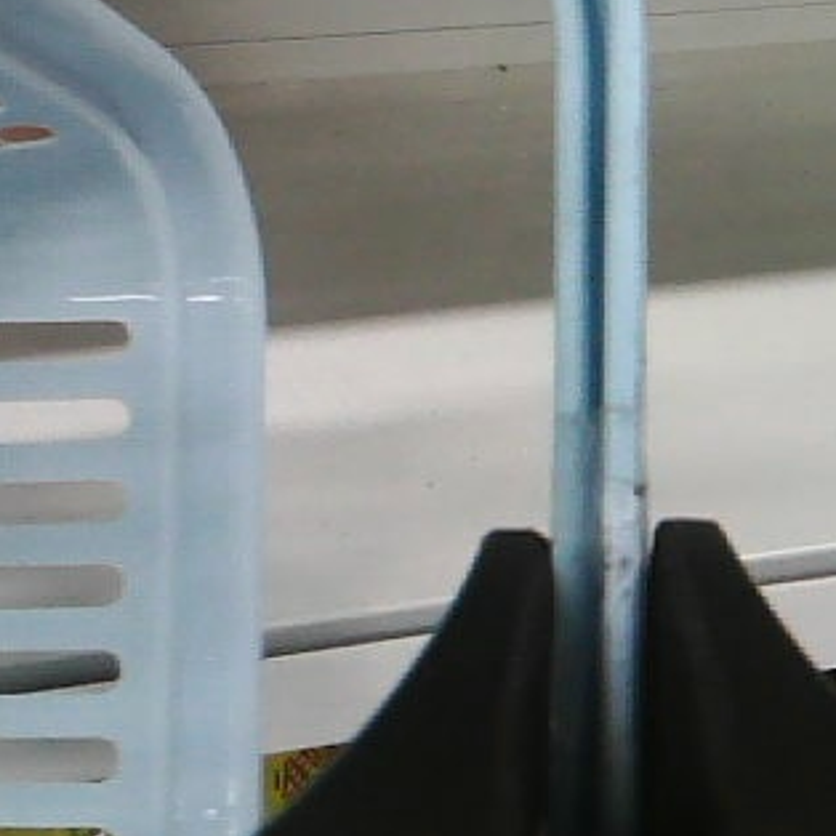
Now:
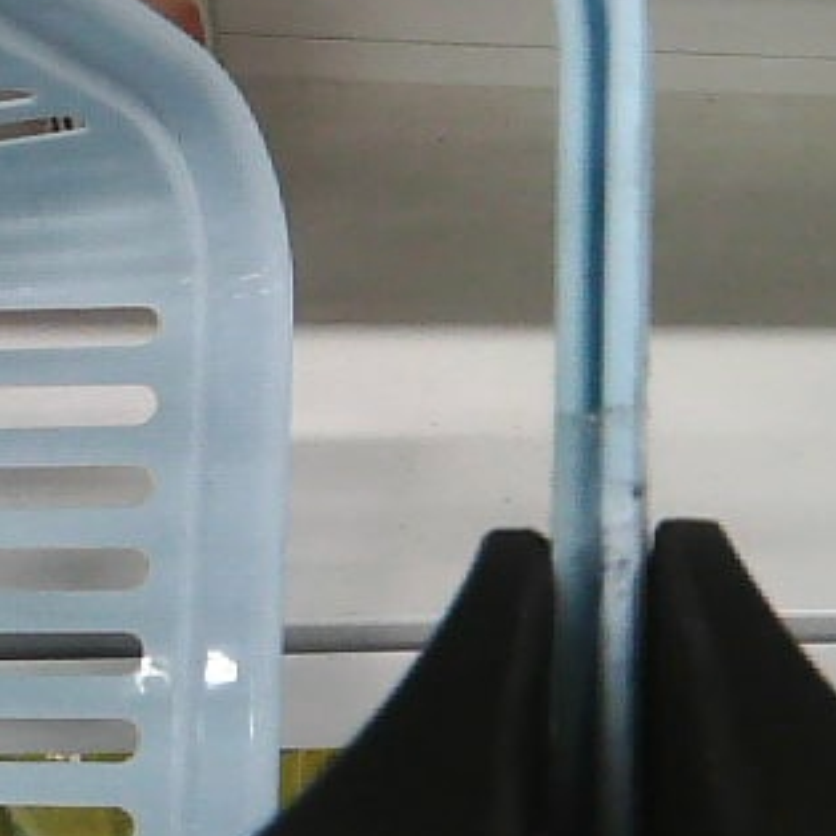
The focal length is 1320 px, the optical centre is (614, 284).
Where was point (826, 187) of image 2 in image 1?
[726, 139]
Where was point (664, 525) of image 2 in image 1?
on the gripper
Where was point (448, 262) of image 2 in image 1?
[354, 254]
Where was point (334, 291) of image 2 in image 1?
hidden
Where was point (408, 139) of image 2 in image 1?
[303, 136]
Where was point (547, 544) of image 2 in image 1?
on the gripper
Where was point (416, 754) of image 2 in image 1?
on the gripper
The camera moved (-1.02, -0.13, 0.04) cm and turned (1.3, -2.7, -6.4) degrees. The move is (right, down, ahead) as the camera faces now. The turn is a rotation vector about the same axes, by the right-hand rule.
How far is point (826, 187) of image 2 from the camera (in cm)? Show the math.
Same point in image 1: (726, 139)
Lens distortion: small
Without the rotation = (726, 139) rotated by (-1.3, 2.7, 6.4) degrees = (802, 185)
Shift in x = 802 − 826 = -24 px
Pixels from centre = 802 − 614 = 188 px
Depth = (focal length × move right − pixels from centre × move ahead) ÷ shift = (1320 × (-1.02) − 188 × 0.04) ÷ (-24) = (-1346.4 − 7.52) ÷ (-24) = -1353.92 ÷ (-24) = 56.4 cm
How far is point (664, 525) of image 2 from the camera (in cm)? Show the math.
Same point in image 1: it moves with the camera, so can't triangulate
Depth ≈ 11.4 cm
